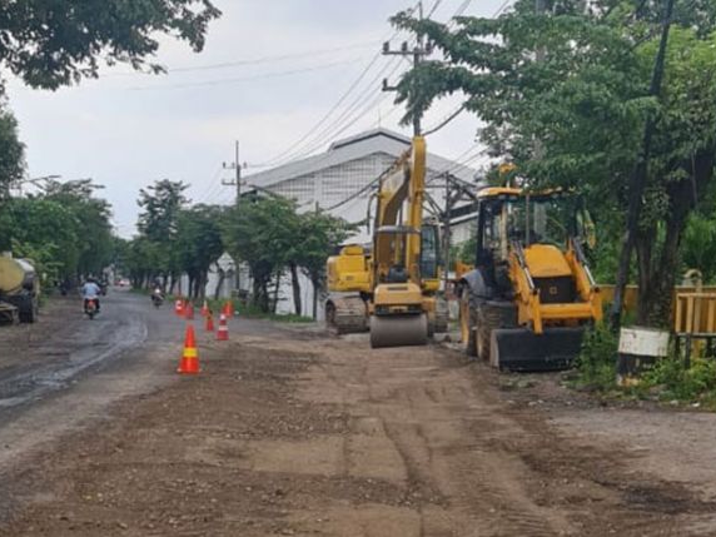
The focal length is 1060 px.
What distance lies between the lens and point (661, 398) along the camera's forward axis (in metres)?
13.9

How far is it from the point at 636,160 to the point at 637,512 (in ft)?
28.8

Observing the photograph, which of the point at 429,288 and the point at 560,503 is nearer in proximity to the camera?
the point at 560,503

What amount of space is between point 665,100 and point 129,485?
35.5ft

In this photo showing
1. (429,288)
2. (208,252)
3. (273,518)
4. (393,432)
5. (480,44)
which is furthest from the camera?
(208,252)

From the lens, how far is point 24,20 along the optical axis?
16.7m

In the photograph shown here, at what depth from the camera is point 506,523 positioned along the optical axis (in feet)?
23.8

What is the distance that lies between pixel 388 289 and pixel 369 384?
5.80 m

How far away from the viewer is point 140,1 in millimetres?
16220

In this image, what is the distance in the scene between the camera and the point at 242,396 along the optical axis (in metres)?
14.6

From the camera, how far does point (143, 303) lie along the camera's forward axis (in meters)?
70.4

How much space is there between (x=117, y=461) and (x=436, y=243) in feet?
61.2

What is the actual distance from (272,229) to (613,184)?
3023 centimetres

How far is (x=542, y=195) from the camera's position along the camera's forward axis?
63.1 feet

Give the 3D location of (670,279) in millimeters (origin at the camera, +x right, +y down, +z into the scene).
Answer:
(4898, 177, 16731)

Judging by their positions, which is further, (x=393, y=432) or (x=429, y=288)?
(x=429, y=288)

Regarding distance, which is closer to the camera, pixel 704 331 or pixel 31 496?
pixel 31 496

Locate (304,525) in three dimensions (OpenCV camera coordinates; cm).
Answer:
(-36, 171, 705)

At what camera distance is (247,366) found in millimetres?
19604

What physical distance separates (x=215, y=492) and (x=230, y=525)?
1.08 meters

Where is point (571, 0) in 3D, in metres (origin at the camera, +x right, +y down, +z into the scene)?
(4.62, -5.80, 23.04)

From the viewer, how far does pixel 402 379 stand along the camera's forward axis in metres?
17.6

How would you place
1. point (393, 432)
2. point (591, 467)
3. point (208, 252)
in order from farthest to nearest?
point (208, 252)
point (393, 432)
point (591, 467)
